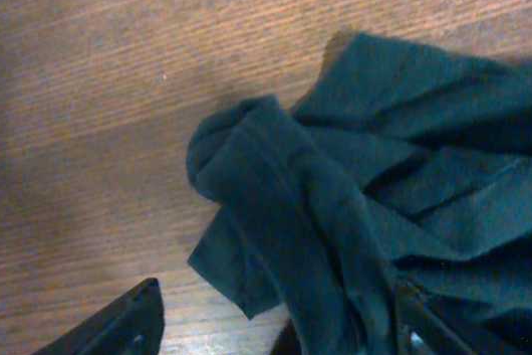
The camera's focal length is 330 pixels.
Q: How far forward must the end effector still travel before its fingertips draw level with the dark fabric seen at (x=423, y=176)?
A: 4.0 centimeters
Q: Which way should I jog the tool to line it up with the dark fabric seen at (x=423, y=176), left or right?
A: right
